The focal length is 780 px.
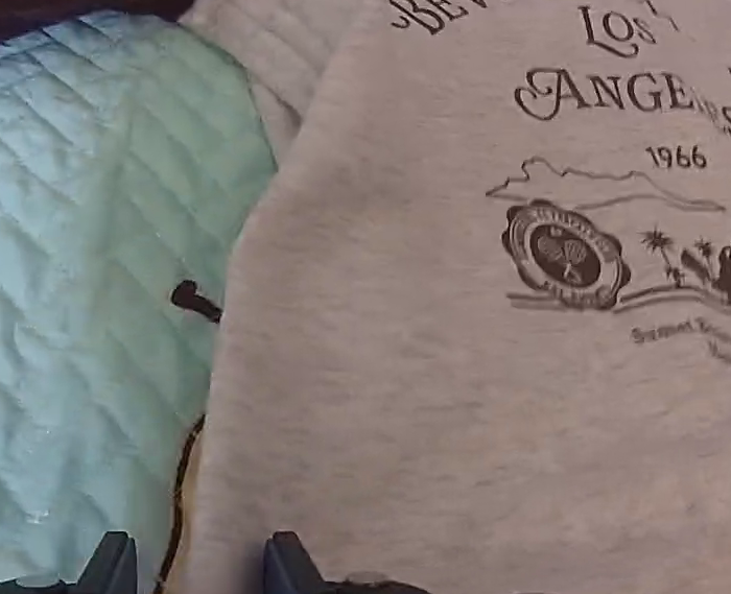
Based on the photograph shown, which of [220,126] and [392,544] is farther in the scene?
[220,126]

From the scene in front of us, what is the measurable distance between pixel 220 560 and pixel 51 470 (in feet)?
0.163

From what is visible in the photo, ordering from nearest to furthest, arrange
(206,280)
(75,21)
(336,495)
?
(336,495) → (206,280) → (75,21)

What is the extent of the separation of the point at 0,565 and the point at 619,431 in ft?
0.544

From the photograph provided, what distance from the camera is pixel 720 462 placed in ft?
0.729

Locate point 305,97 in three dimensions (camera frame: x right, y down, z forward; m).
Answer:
(-0.018, -0.065, 0.249)

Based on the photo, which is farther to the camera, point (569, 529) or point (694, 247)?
point (694, 247)

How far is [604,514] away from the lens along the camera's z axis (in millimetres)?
190

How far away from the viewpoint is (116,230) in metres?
0.206

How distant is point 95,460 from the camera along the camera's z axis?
0.557 feet

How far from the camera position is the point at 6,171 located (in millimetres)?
207

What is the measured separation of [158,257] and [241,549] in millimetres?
90

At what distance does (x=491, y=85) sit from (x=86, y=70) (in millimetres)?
145

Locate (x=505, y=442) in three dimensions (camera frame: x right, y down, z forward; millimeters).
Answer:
(36, 35, 191)

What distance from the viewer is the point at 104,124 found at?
22.7cm

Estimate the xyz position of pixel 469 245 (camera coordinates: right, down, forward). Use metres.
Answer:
(0.031, -0.015, 0.231)

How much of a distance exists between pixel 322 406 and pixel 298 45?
0.143 metres

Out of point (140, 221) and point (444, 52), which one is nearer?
point (140, 221)

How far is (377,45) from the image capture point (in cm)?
26.4

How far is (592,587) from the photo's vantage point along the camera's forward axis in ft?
0.584

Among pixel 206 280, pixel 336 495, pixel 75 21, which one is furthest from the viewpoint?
pixel 75 21

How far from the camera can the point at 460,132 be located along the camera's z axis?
0.258 meters

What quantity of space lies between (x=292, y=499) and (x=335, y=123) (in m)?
0.120
